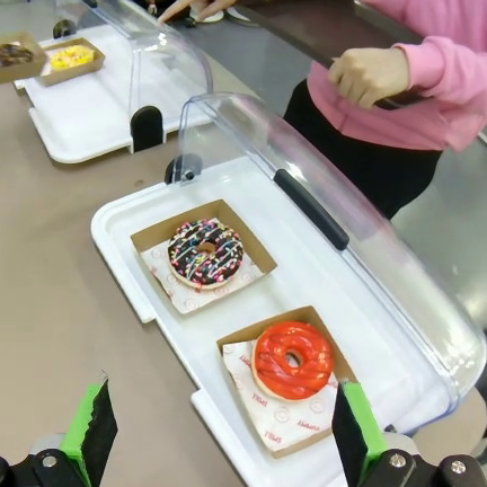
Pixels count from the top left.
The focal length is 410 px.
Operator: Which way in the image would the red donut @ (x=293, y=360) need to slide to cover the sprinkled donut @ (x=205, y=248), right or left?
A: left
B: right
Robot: A: left
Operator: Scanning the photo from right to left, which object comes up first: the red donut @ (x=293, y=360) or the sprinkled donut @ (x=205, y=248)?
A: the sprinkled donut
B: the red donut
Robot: B: the red donut
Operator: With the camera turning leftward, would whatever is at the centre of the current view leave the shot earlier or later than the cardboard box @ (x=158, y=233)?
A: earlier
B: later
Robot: A: earlier
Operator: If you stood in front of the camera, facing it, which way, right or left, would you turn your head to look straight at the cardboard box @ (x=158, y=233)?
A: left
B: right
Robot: B: right
